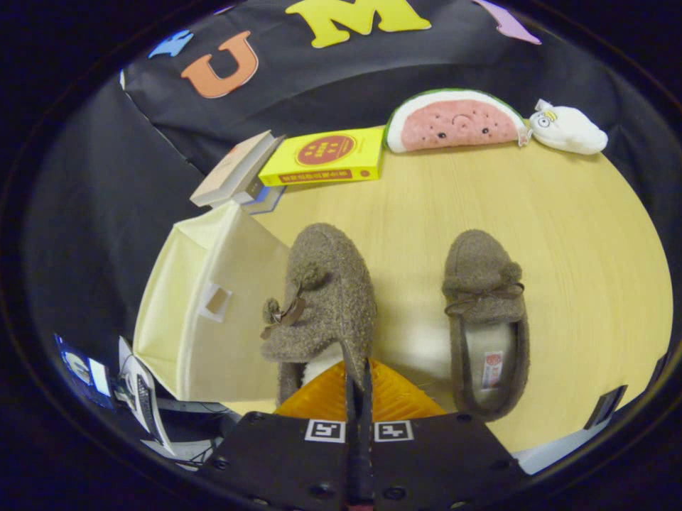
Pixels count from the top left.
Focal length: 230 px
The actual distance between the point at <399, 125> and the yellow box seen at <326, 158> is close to 0.170 meters.
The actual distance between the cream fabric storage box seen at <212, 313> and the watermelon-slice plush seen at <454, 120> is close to 0.515 meters.
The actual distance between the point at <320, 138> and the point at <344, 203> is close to 0.238 meters.
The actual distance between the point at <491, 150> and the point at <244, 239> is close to 0.510 meters.
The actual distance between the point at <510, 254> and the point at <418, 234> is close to 0.139 meters.
